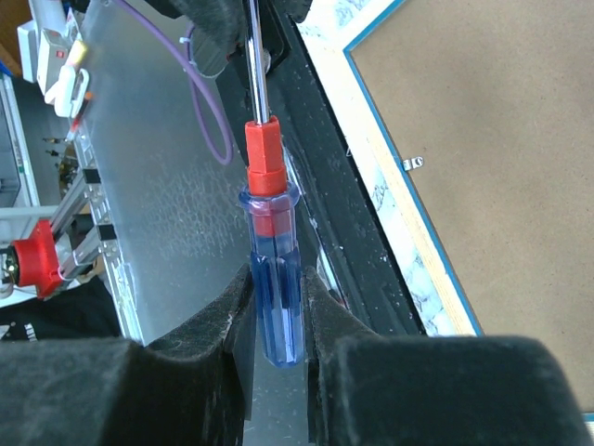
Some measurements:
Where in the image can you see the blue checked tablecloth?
There isn't a blue checked tablecloth in this view.
